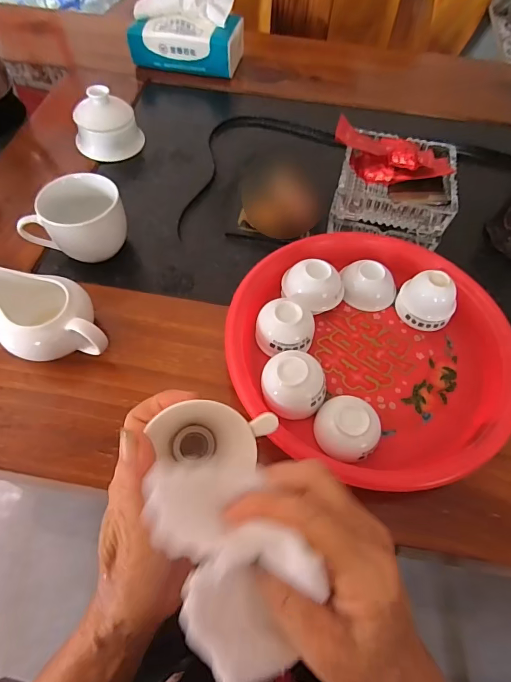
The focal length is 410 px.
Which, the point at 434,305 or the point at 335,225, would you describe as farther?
the point at 335,225

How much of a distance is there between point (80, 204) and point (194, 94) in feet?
1.26

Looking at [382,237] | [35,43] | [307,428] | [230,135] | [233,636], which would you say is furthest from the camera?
[35,43]

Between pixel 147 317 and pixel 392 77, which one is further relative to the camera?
pixel 392 77

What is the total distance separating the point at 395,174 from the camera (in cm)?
43.6

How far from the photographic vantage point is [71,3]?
1.41 metres

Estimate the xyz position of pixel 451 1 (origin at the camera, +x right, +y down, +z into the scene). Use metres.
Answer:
(0.600, -1.042, 1.240)

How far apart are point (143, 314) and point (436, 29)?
1500 mm

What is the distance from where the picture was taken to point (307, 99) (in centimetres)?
59.4

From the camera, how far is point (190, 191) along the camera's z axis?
0.50 meters

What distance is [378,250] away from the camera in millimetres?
432

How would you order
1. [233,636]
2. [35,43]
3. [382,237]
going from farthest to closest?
[35,43], [382,237], [233,636]

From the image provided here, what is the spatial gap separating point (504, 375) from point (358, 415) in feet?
0.46

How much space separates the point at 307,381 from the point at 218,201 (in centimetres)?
27.8

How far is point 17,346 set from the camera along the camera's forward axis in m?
0.35

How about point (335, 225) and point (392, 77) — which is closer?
point (335, 225)

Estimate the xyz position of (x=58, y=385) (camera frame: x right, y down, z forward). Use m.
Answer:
(-0.175, 0.039, 0.365)

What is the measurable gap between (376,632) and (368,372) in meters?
0.22

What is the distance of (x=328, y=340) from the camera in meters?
0.39

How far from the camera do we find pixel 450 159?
45.3 centimetres

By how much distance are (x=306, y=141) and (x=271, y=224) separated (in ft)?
0.70

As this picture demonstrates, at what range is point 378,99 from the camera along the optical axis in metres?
0.61

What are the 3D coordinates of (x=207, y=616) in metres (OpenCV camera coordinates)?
(-0.021, 0.122, 0.183)
